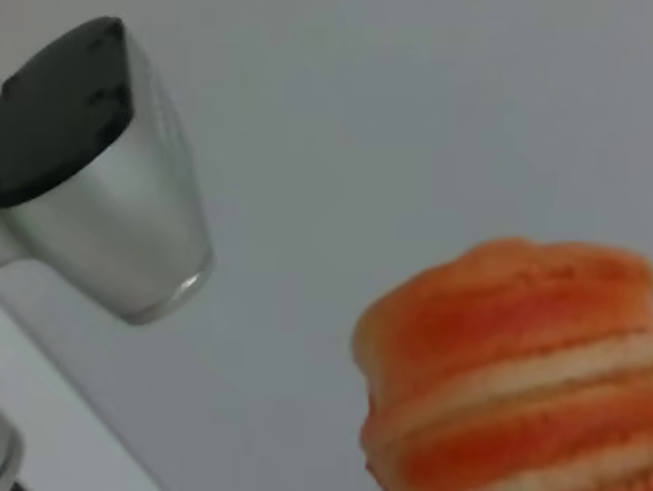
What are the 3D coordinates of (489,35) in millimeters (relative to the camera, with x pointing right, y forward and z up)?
(70, 495, 91)

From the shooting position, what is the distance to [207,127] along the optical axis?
57.2 cm

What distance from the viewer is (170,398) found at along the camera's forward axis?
24.34 inches

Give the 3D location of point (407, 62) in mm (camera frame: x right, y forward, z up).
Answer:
(36, 515, 82)

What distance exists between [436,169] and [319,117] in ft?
0.208

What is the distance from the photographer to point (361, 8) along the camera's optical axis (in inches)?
20.53

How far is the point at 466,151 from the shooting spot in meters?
0.509

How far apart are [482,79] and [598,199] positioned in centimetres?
7.3

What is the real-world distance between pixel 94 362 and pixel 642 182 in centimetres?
32.2

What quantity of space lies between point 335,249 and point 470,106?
0.319 ft

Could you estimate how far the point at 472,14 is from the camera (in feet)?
1.630

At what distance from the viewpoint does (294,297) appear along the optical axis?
0.564 metres

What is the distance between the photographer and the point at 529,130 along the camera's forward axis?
49.4cm

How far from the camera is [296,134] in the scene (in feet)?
1.800

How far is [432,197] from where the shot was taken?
1.705ft

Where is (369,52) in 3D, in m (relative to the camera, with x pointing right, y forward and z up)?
(0.019, 0.523, 0.088)

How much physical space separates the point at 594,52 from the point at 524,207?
0.238ft

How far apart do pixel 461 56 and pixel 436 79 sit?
15mm
